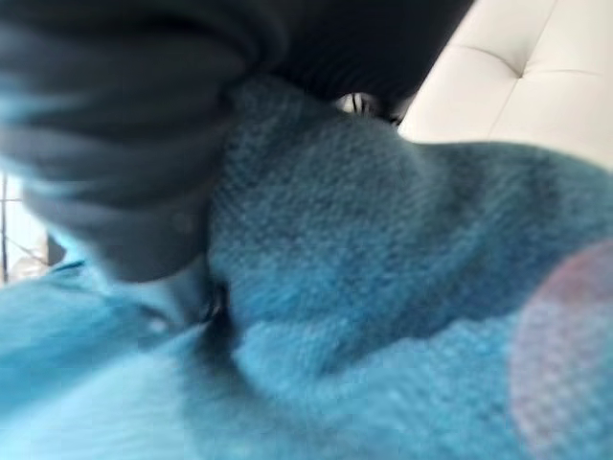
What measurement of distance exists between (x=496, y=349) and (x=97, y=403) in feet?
0.288

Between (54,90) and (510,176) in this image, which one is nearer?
(54,90)

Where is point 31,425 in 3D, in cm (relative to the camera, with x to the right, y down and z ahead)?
(-6.5, 4.5, 7.4)

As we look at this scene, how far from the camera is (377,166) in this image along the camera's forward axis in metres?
0.067

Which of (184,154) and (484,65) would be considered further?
(484,65)

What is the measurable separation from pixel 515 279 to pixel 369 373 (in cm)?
3.7

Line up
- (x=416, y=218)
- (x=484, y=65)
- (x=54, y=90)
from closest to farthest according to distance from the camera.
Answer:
(x=54, y=90) < (x=416, y=218) < (x=484, y=65)

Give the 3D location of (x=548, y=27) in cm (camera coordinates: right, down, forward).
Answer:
(33.7, -28.6, 39.0)

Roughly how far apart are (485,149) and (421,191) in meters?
0.023

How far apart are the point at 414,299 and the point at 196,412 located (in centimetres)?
5.1

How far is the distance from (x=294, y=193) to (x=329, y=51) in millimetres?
31

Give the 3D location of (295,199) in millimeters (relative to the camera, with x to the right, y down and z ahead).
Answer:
(1, -10, 67)

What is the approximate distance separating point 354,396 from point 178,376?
0.040 metres

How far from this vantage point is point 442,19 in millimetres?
65

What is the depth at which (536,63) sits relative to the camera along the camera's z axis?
15.49 inches

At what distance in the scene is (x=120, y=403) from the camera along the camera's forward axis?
68 millimetres

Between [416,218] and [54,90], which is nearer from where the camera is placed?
[54,90]

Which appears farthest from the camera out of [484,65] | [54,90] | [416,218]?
[484,65]

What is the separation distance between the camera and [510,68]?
41.2cm

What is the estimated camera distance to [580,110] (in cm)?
35.9

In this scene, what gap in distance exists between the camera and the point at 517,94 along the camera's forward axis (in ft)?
1.304

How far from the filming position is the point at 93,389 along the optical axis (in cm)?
7.3

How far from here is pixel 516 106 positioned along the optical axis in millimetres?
395
